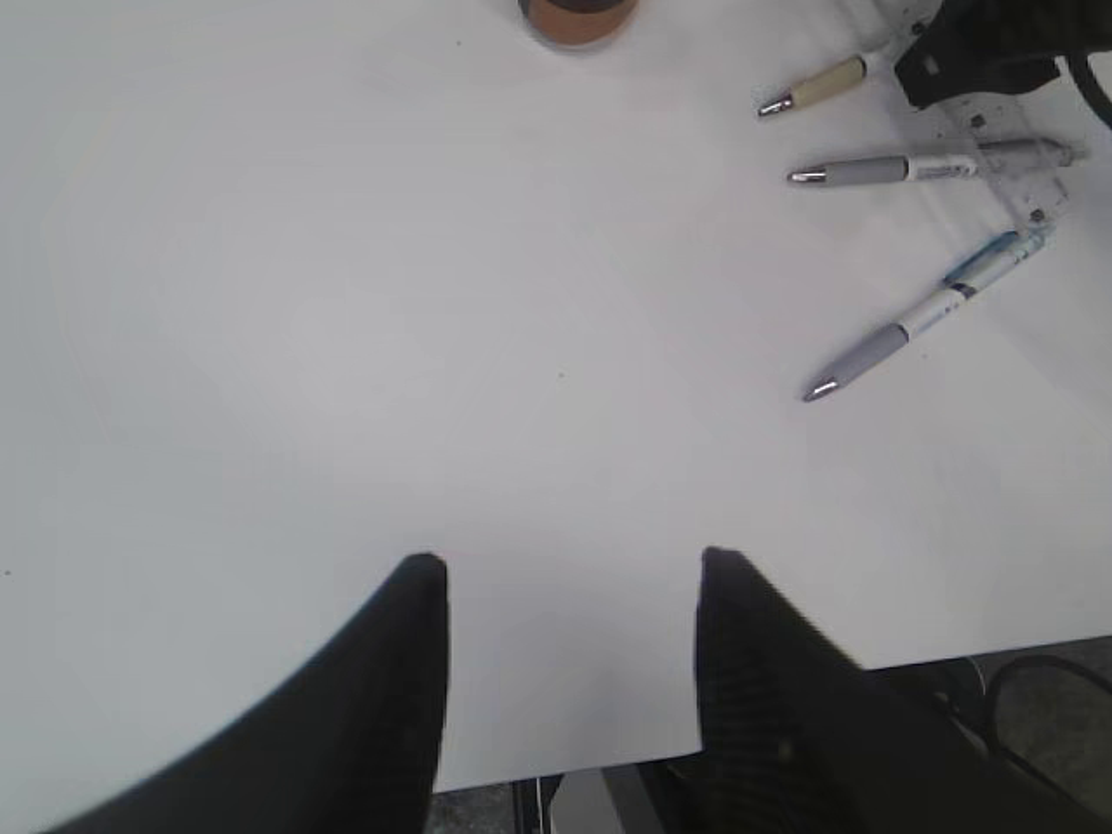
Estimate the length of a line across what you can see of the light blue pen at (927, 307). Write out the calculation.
Physical size ≈ 14.2 cm
Endpoints: (802, 397), (1040, 228)
Apparent size = sqrt((1040 - 802)^2 + (397 - 228)^2) = 292 px
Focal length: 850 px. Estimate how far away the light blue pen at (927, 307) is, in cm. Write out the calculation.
Depth = focal length * physical size / apparent size = 850 * 14.2 / 292 = 41.3 cm
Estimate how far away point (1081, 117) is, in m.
0.422
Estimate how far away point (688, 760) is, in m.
0.385
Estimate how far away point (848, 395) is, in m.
0.399
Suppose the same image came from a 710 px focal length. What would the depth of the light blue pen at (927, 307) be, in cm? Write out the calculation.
Depth = focal length * physical size / apparent size = 710 * 14.2 / 292 = 34.5 cm
